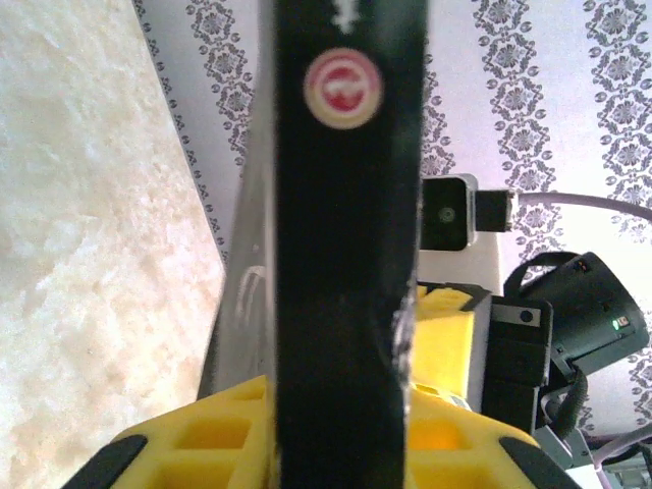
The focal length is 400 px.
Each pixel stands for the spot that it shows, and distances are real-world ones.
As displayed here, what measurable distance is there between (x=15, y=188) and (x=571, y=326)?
409 mm

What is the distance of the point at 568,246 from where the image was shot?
611 millimetres

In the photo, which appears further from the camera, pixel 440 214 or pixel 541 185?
pixel 541 185

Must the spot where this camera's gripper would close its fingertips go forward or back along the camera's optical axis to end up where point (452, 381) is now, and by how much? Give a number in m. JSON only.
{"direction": "forward", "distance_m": 0.059}

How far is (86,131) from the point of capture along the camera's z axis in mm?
396

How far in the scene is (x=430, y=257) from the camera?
0.765ft

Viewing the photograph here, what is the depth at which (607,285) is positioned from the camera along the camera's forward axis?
0.241m

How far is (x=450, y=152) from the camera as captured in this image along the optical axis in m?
0.597

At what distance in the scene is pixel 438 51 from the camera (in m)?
0.564

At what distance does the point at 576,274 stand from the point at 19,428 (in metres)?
0.383

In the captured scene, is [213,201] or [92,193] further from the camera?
[213,201]

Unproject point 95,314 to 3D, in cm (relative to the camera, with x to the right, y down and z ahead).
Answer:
(-20.0, 5.9, 35.5)

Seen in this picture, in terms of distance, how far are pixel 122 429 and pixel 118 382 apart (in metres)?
0.041

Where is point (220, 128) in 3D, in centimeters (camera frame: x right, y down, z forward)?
(-15.9, -19.2, 64.6)

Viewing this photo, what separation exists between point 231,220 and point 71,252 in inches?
13.91

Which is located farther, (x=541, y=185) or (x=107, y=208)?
(x=541, y=185)

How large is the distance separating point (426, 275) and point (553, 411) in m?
0.147

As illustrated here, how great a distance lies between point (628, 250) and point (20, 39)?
0.792 metres

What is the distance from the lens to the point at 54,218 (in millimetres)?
338

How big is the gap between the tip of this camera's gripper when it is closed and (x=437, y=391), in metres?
0.074

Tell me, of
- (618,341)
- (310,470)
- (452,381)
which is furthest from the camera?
(618,341)

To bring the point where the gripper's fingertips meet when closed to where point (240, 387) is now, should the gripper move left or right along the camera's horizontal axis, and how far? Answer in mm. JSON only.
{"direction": "left", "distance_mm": 17}

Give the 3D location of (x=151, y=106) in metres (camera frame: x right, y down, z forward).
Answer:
(-0.221, -0.186, 0.524)

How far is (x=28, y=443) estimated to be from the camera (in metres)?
0.273

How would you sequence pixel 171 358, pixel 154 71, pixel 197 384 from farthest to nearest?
pixel 154 71 > pixel 197 384 > pixel 171 358

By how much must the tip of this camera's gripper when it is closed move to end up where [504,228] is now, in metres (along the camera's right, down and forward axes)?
(0.100, -0.045, 0.122)

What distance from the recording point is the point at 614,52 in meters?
0.534
